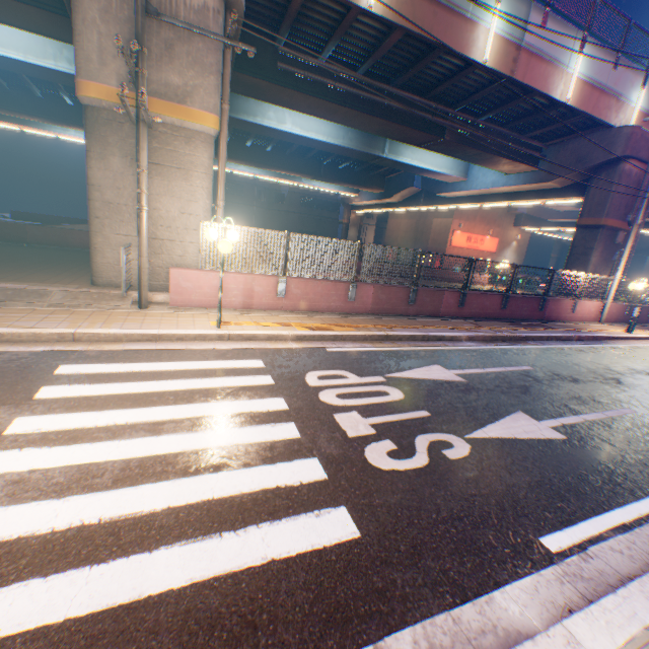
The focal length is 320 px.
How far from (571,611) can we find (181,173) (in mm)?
10773

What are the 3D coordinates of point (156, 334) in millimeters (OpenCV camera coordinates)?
(-3360, 193, 6496)

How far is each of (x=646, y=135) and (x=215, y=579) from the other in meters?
23.8

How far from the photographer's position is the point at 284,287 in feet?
30.7

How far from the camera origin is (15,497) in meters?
2.75

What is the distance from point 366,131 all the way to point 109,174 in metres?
12.8

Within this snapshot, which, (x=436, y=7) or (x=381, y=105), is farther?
(x=381, y=105)

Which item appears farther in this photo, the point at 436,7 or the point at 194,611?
the point at 436,7

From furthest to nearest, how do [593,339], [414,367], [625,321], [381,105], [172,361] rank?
[625,321] > [381,105] > [593,339] > [414,367] > [172,361]

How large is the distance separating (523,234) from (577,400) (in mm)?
38826

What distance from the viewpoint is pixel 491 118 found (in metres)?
17.0

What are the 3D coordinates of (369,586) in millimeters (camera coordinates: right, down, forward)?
(335, 1947, 2410)

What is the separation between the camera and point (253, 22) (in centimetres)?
1169

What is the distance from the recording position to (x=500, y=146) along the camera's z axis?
17.8 metres

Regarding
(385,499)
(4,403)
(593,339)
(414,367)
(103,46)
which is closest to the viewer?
(385,499)

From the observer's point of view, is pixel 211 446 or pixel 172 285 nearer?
pixel 211 446

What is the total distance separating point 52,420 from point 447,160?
25.9m

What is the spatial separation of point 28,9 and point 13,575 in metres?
15.4

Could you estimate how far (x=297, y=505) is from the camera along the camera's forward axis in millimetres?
3051

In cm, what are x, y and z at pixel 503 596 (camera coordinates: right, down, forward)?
(135, 206, 246)

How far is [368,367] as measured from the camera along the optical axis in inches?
266

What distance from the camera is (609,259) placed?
57.7ft

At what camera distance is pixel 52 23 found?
416 inches
